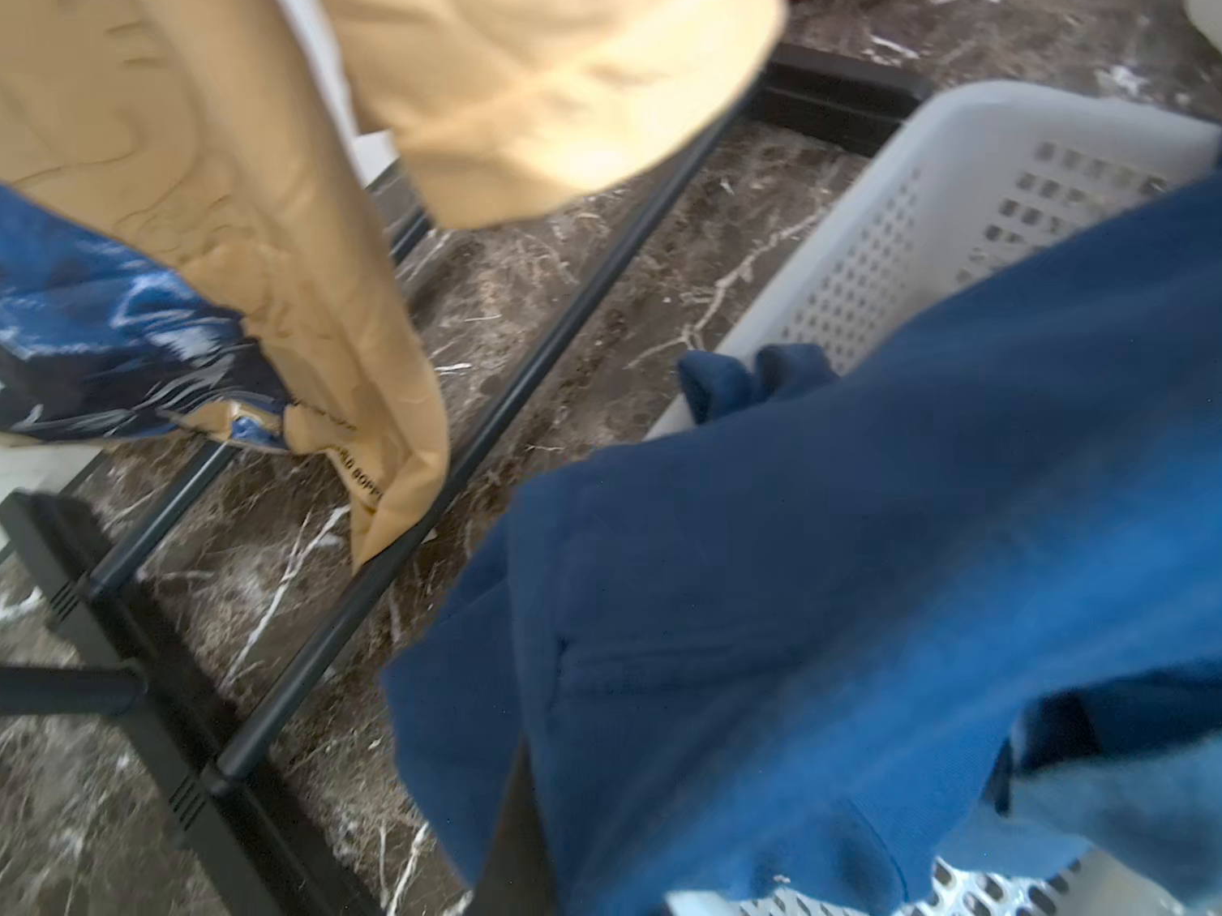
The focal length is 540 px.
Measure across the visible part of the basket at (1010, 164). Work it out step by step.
True size ≈ 18.6 cm
Edges: (742, 316), (1127, 103)
Size in pixels = √((1127 - 742)² + (316 - 103)²) = 440 px
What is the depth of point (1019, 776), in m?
0.175
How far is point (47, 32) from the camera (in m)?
0.122
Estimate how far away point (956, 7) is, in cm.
42.4
